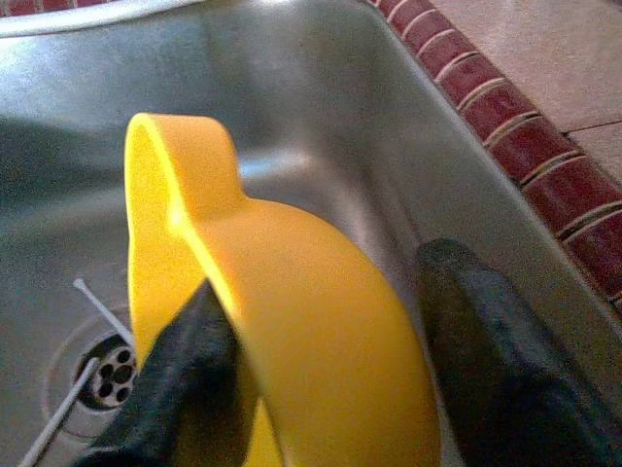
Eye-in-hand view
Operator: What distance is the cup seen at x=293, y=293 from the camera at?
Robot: 7.0 centimetres
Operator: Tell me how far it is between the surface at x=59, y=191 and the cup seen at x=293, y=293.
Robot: 29.6 centimetres
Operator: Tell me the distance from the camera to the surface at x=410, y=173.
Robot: 18.0 centimetres
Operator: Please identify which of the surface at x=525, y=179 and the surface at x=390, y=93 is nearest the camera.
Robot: The surface at x=525, y=179
